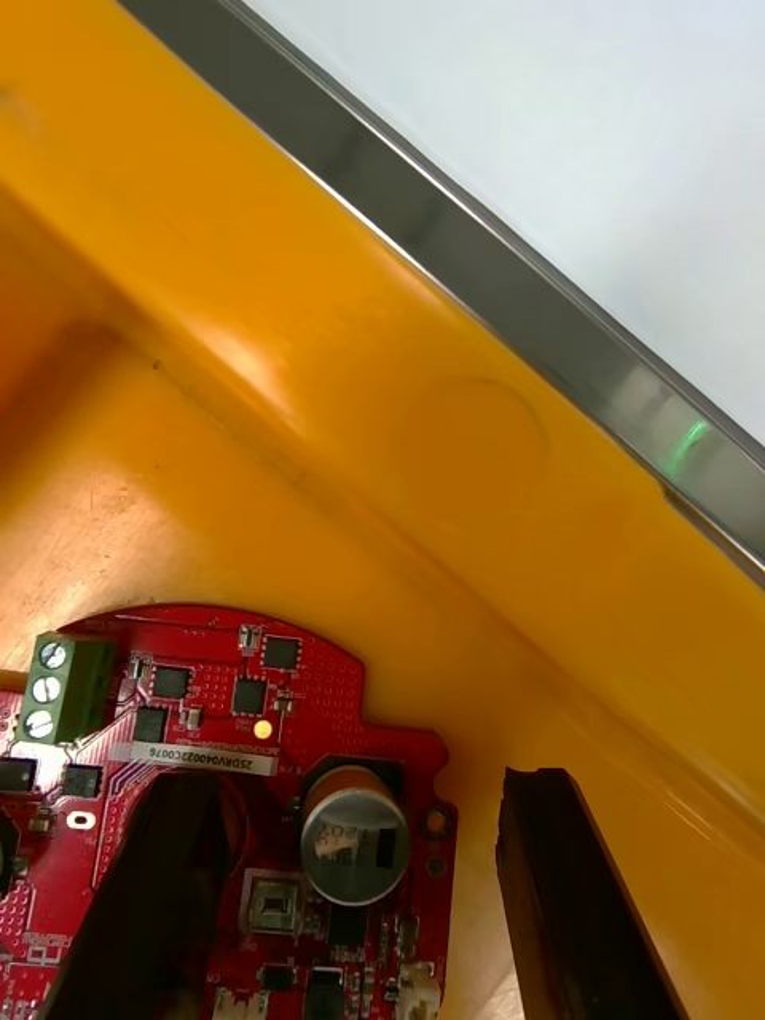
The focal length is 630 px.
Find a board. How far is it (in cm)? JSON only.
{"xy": [263, 706], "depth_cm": 10.8}
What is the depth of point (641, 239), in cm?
11.6
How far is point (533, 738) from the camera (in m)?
0.113
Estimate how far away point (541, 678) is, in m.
0.113
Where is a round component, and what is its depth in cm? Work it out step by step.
Position in the image: (354, 837)
Edge pixels: (302, 835), (408, 835)
Apparent size = 408 - 302 = 106 px
Physical size ≈ 1.6 cm
Distance = focal length * physical size / apparent size = 630 * 1.6 / 106 = 9.5 cm
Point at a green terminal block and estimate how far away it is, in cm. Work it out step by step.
Position in the image: (67, 689)
Edge pixels: (56, 742), (77, 636)
Apparent size = sqrt((77 - 56)^2 + (742 - 636)^2) = 108 px
Physical size ≈ 1.6 cm
Distance = focal length * physical size / apparent size = 630 * 1.6 / 108 = 9.3 cm
